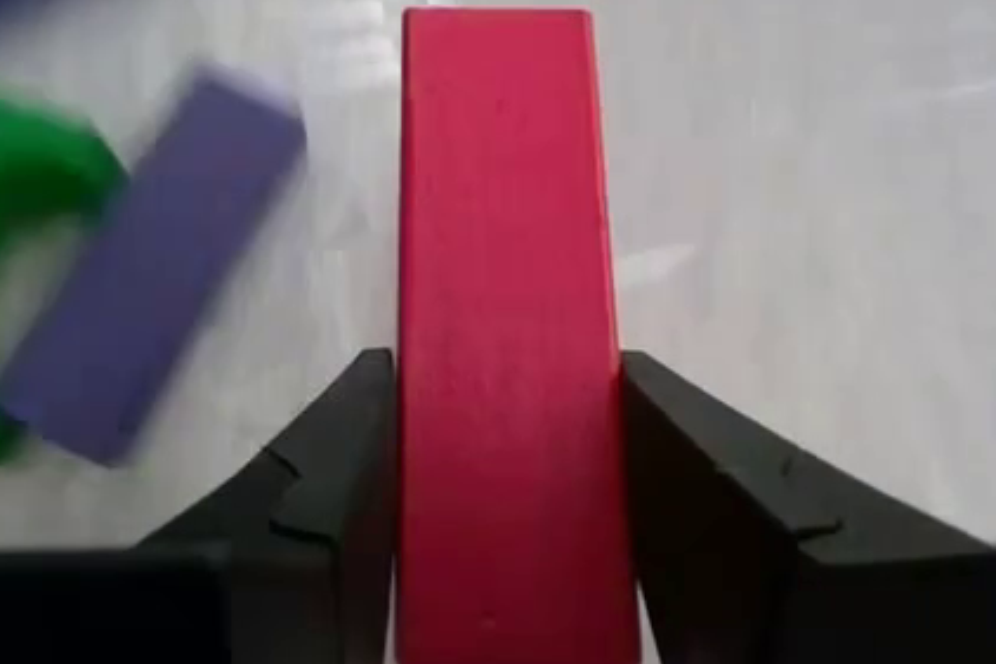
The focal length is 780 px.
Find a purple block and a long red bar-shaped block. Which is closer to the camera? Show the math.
Purple block: at (107, 341), depth ≈ 14.2 cm
Long red bar-shaped block: at (518, 575), depth ≈ 8.5 cm
Depths: 8.5 < 14.2
Answer: long red bar-shaped block
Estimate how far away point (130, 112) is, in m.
0.173
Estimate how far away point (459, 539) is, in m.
0.086
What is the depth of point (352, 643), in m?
0.073
